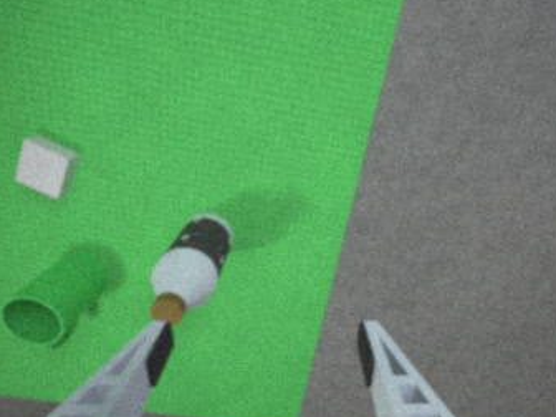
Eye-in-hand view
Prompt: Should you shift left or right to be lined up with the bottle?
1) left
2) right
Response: 1) left

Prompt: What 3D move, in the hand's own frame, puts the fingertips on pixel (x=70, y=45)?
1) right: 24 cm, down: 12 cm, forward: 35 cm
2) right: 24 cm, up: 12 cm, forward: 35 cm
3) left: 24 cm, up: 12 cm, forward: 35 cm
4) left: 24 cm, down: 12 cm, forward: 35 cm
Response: 3) left: 24 cm, up: 12 cm, forward: 35 cm

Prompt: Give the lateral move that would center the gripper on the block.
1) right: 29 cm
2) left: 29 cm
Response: 2) left: 29 cm

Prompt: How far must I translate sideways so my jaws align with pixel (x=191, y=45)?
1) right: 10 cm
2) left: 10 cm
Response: 2) left: 10 cm

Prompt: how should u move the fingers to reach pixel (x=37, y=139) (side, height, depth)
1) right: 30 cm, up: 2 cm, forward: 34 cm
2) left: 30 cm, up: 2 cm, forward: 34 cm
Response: 2) left: 30 cm, up: 2 cm, forward: 34 cm

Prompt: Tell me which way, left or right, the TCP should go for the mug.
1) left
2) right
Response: 1) left

